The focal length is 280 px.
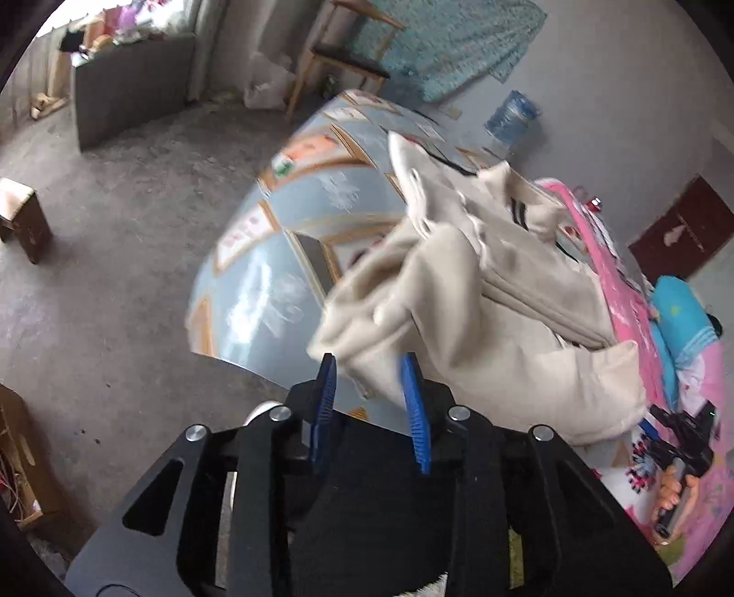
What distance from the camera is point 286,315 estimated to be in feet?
0.551

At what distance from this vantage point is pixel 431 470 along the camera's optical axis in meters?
0.064

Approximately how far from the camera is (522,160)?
72.65 inches

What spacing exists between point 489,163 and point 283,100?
3.970 ft

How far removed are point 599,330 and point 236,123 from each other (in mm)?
1454

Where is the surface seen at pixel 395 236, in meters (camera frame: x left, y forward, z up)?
(-0.021, 0.221, 0.045)

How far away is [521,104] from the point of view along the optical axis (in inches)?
53.38

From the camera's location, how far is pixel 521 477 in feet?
0.195

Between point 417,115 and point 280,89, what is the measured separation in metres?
1.047

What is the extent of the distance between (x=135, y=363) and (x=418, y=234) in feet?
2.107

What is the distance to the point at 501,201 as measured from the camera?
0.420 m

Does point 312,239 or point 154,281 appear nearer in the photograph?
point 312,239

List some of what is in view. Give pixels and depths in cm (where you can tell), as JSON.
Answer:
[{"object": "blue patterned bed cover", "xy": [275, 284], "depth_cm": 17.9}, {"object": "wooden chair", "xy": [348, 60], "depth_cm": 98.4}, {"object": "water bottle", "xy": [511, 115]}, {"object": "cream jacket", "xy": [481, 321]}]

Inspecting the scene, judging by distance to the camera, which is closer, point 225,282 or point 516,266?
point 225,282

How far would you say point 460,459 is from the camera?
6.3cm

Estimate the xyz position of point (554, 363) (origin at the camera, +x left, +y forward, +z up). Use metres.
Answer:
(-0.176, 0.220, -0.067)

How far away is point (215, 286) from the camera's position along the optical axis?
201 millimetres

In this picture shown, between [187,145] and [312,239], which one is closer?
[312,239]
